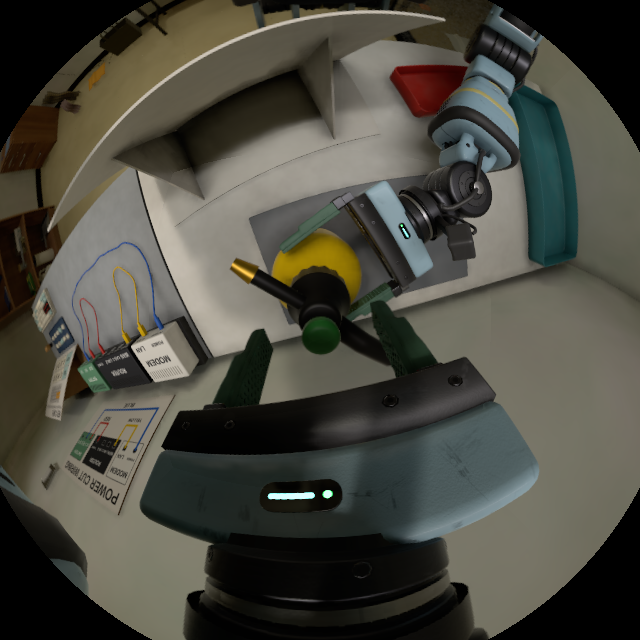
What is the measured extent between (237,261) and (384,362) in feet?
0.498

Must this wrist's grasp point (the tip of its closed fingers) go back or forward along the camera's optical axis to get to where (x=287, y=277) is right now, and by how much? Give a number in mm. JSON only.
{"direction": "forward", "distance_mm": 82}

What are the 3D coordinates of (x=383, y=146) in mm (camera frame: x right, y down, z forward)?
(111, -304, 285)

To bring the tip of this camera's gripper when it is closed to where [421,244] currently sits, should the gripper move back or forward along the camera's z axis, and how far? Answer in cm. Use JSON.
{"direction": "forward", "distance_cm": 5.5}

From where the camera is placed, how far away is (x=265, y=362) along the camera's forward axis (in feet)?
0.453

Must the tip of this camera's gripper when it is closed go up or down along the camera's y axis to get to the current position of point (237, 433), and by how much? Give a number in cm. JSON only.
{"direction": "down", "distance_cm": 3.0}

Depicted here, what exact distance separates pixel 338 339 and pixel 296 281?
0.071 m

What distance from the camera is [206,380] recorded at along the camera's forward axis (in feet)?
1.376

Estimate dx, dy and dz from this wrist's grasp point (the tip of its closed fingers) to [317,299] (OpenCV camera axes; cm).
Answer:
(-0.1, -2.0, 0.6)

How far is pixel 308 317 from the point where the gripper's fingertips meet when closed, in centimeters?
1.3

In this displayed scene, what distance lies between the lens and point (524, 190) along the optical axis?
0.292 m

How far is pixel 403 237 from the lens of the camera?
0.670 feet

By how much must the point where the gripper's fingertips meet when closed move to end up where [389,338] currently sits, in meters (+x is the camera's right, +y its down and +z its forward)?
(0.035, 0.004, -0.048)

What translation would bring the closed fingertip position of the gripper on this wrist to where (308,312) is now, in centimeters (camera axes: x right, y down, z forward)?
(-0.8, -1.1, 0.5)

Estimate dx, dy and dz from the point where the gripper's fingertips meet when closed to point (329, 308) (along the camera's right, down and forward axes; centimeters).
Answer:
(0.8, -1.3, 0.5)

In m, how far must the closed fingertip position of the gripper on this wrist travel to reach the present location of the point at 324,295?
0.027

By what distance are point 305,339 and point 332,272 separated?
0.080 metres

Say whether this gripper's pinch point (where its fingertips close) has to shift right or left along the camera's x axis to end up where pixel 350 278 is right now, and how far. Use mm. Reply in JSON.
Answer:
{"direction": "right", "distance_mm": 35}

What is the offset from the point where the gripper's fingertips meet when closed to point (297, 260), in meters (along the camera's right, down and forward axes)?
(-0.024, -0.069, 0.075)

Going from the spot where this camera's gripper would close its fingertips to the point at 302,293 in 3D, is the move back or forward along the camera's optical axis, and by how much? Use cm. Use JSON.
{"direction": "forward", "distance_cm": 2.4}
